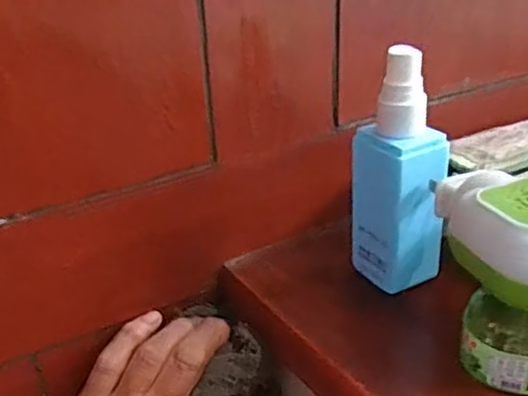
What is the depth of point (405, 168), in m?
0.31
